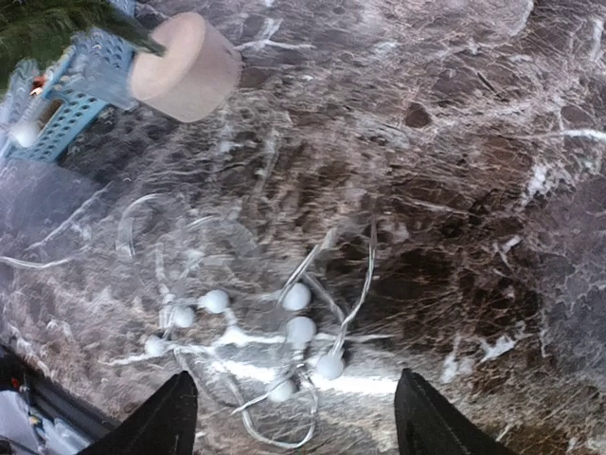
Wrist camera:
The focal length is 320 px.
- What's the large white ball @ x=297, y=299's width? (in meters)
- 0.014 metres
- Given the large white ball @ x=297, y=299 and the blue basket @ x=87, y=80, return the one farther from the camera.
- the blue basket
